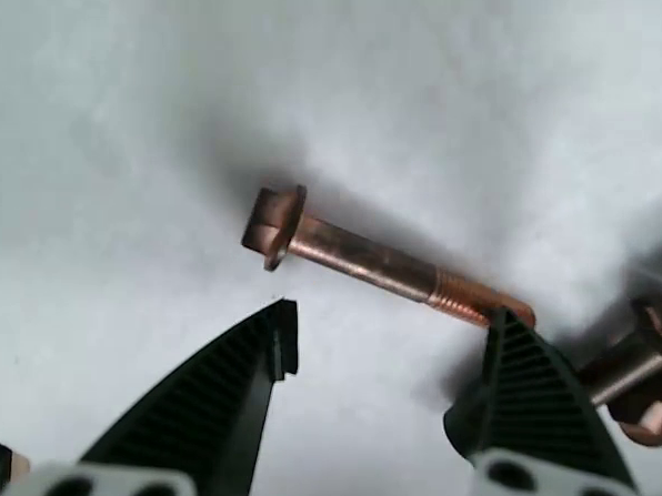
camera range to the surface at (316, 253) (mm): 124
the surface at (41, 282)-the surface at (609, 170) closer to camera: surface at (609, 170)
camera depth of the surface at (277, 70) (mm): 111
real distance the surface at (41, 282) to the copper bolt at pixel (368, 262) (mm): 102
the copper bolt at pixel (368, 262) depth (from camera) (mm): 126
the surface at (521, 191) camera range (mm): 119
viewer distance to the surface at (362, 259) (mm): 125
